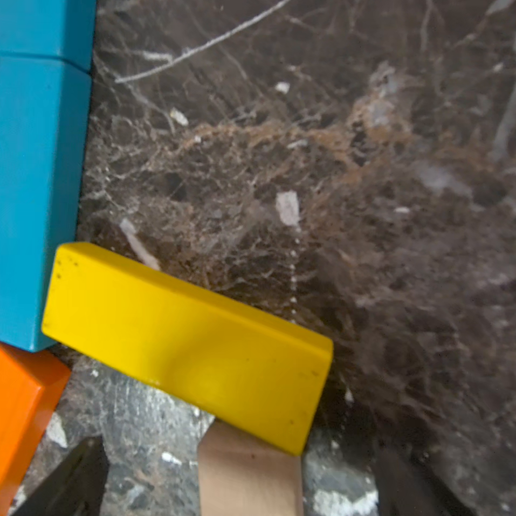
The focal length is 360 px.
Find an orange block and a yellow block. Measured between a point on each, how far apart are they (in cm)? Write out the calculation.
Orange block: at (16, 386), depth ≈ 12.7 cm
Yellow block: at (243, 364), depth ≈ 10.2 cm
Offset in the image plane ≈ 8.0 cm
Depth offset = 12.7 - 10.2 = 2.5 cm
Straight-line distance = √(offset in the image plane² + depth offset²) = √(8.0² + 2.5²) = 8.4 cm
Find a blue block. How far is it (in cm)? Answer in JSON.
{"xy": [38, 101], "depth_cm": 11.4}
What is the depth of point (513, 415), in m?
0.10
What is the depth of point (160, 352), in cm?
11.0
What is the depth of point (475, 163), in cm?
9.6
